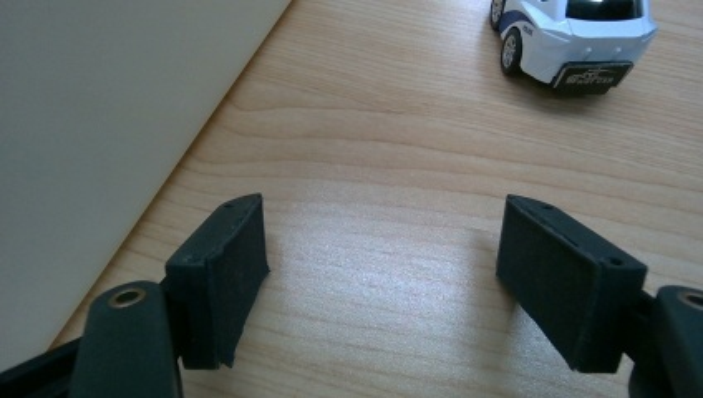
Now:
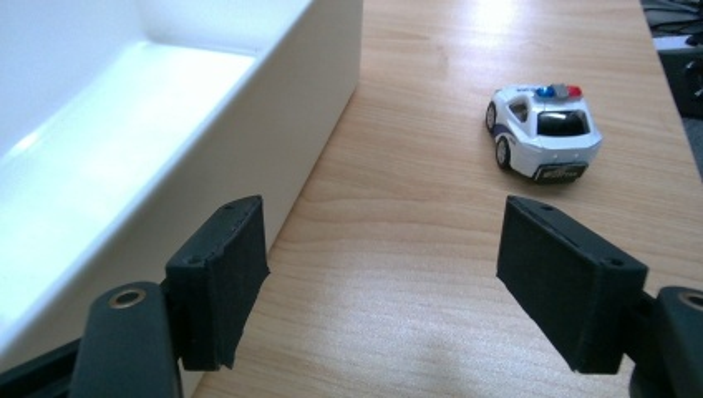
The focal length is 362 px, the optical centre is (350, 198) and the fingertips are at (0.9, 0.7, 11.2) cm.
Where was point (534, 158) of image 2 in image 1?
[558, 52]
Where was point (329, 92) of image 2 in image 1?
out of view
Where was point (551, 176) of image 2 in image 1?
[577, 82]
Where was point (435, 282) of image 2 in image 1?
[405, 222]
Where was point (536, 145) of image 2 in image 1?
[563, 31]
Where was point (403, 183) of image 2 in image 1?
[372, 89]
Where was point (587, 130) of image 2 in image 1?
[639, 13]
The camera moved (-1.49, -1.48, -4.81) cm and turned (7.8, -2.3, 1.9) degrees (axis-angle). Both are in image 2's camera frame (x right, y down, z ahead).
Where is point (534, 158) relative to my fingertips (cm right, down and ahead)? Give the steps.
Same point in image 1: (558, 52)
Lens distortion: small
Corrected for the turn = (558, 52) rotated by (-7.8, 2.3, -1.9) degrees = (564, 97)
Parallax in y = 97 - 158 = -61 px
Pixels from centre = 97 - 198 = -101 px
Depth = (focal length * move down - pixels from centre * move ahead) / parallax = (362 * (-1.48) - (-101) * (-4.81)) / (-61) = (-535.76 - 485.81) / (-61) = -1021.57 / (-61) = 16.7 cm
Right of the camera = (x - centre x) * depth / focal length = (534 - 350) * 16.7 / 362 = 8.5 cm
Down from the camera = (y - centre y) * depth / focal length = (158 - 198) * 16.7 / 362 = -1.8 cm
Offset = (right, down, depth) - fingertips = (8.5, -1.8, 16.7) - (0.9, 0.7, 11.2) = (7.6, -2.5, 5.5) cm
Would closing now pinch that exact spot? no
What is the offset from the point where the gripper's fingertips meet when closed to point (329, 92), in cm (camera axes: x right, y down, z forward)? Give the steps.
Same point in image 1: out of view, so can't triangulate
Depth: about 18.6 cm
Right of the camera = (x - centre x) * depth / focal length = (329 - 350) * 18.6 / 362 = -1.1 cm
Down from the camera = (y - centre y) * depth / focal length = (92 - 198) * 18.6 / 362 = -5.4 cm
Offset = (right, down, depth) - fingertips = (-1.1, -5.4, 18.6) - (0.9, 0.7, 11.2) = (-2.0, -6.1, 7.4) cm
Would closing now pinch that exact spot? no
